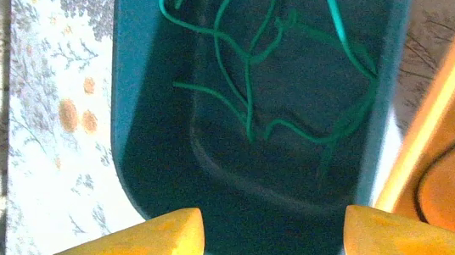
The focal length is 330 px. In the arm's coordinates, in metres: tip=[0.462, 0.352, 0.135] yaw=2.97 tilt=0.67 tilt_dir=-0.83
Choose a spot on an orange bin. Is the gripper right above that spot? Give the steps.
Orange bin: pixel (451, 181)
Where the gripper would land: (376, 149)
Offset right in the image: about 0.038 m
Offset up in the image: about -0.012 m
Image right, in the arm's axes = (cos(yaw), sin(yaw)) = (cos(2.97), sin(2.97)) = (-0.985, 0.171)
Image up, in the arm's axes = (-sin(yaw), cos(yaw)) = (-0.171, -0.985)
Move = offset right * image right + offset up * image up = 0.038 * (-0.985, 0.171) + (-0.012) * (-0.171, -0.985) = (-0.035, 0.018) m
Target = tip + move = (0.462, 0.352) + (-0.035, 0.018) = (0.427, 0.370) m
Distance to move = sqrt((-0.035)^2 + 0.018^2) = 0.039 m
Lined up (within 0.02 m)? 0.039 >= 0.02, so no
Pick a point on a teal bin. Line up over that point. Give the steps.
Teal bin: pixel (185, 154)
Where the gripper would land: (376, 149)
Offset right in the image: about -0.137 m
Offset up in the image: about -0.015 m
Image right, in the arm's axes = (cos(yaw), sin(yaw)) = (cos(2.97), sin(2.97)) = (-0.985, 0.171)
Image up, in the arm's axes = (-sin(yaw), cos(yaw)) = (-0.171, -0.985)
Move = offset right * image right + offset up * image up = -0.137 * (-0.985, 0.171) + (-0.015) * (-0.171, -0.985) = (0.138, -0.009) m
Target = tip + move = (0.462, 0.352) + (0.138, -0.009) = (0.600, 0.343) m
Distance to move = sqrt(0.138^2 + (-0.009)^2) = 0.138 m
Lined up to begin with (within 0.02 m)? 0.138 >= 0.02, so no
